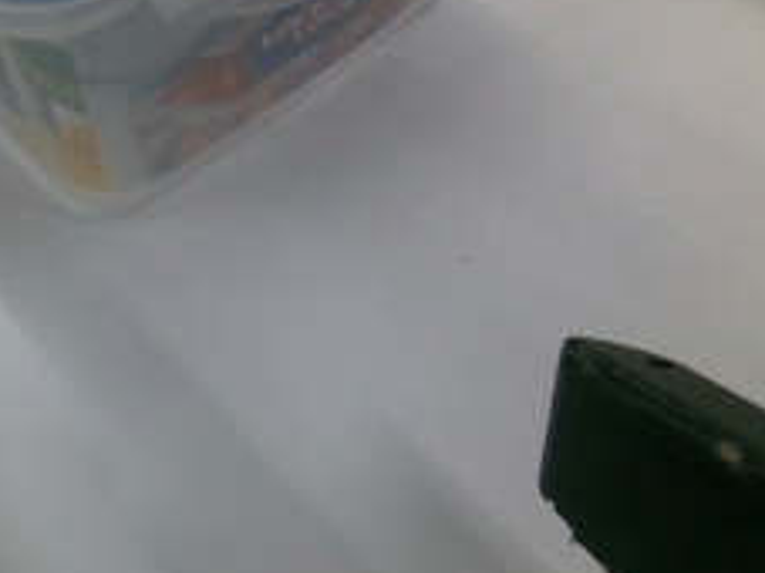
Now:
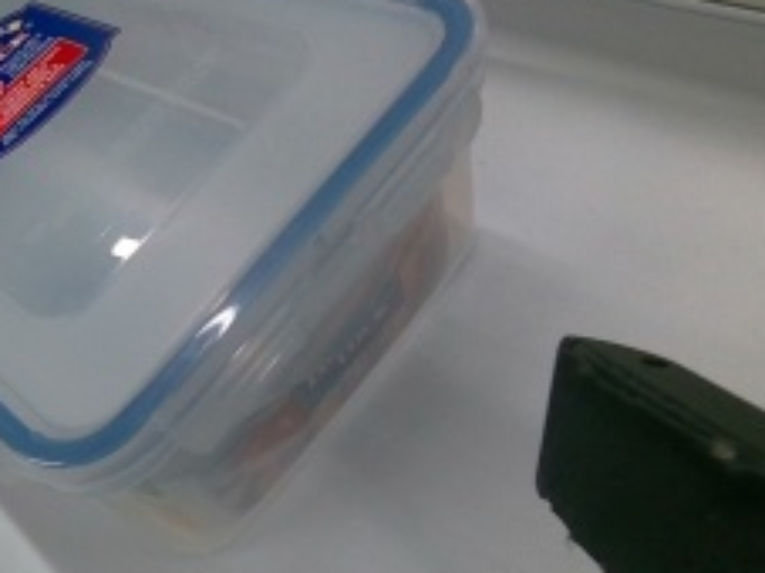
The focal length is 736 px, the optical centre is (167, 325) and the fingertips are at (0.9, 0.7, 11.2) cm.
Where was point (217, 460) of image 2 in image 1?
[158, 76]
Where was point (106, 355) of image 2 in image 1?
out of view
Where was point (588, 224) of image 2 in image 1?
[553, 1]
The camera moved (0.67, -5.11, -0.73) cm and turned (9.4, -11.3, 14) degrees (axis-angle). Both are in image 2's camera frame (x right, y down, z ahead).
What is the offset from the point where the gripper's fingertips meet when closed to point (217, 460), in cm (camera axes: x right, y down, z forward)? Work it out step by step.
Same point in image 1: (158, 76)
Lens distortion: small
With the camera's turn undone = (158, 76) rotated by (-9.4, 11.3, -14) degrees = (257, 194)
Parallax in y = 194 - 460 = -266 px
Pixels from centre = 194 - 325 = -131 px
Depth = (focal length * move down - pixels from centre * move ahead) / parallax = (736 * (-5.11) - (-131) * (-0.73)) / (-266) = (-3760.96 - 95.63) / (-266) = -3856.59 / (-266) = 14.5 cm
Right of the camera = (x - centre x) * depth / focal length = (217 - 167) * 14.5 / 736 = 1.0 cm
Down from the camera = (y - centre y) * depth / focal length = (460 - 325) * 14.5 / 736 = 2.7 cm
Offset = (right, down, depth) - fingertips = (1.0, 2.7, 14.5) - (0.9, 0.7, 11.2) = (0.1, 2.0, 3.3) cm
Would the fingertips close on that exact spot? no
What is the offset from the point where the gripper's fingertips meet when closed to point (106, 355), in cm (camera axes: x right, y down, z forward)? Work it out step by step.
Same point in image 1: out of view, so can't triangulate
Estimated depth: about 12.5 cm
Right of the camera = (x - centre x) * depth / focal length = (106 - 167) * 12.5 / 736 = -1.0 cm
Down from the camera = (y - centre y) * depth / focal length = (355 - 325) * 12.5 / 736 = 0.5 cm
Offset = (right, down, depth) - fingertips = (-1.0, 0.5, 12.5) - (0.9, 0.7, 11.2) = (-1.9, -0.2, 1.3) cm
Would the fingertips close on that exact spot? maybe
